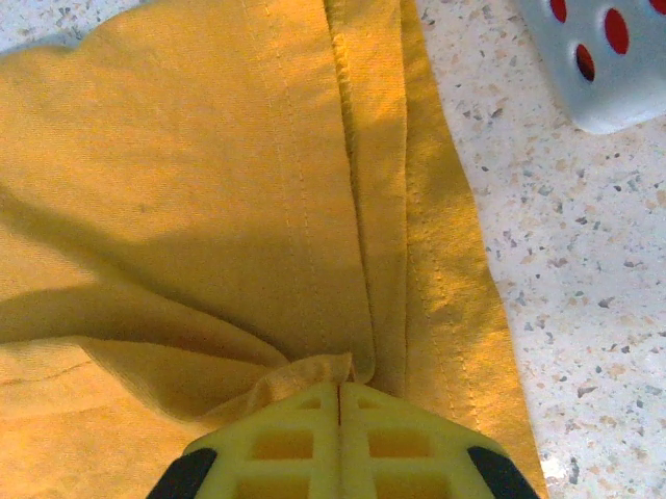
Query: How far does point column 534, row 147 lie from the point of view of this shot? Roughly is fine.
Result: 114 millimetres
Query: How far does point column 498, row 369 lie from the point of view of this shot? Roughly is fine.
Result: 117 millimetres
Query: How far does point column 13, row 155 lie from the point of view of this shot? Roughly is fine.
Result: 138 millimetres
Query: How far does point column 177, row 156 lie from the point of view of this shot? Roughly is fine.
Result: 129 millimetres
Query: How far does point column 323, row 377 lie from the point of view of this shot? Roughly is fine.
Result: 116 millimetres
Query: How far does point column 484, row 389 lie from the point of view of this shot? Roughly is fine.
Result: 118 millimetres
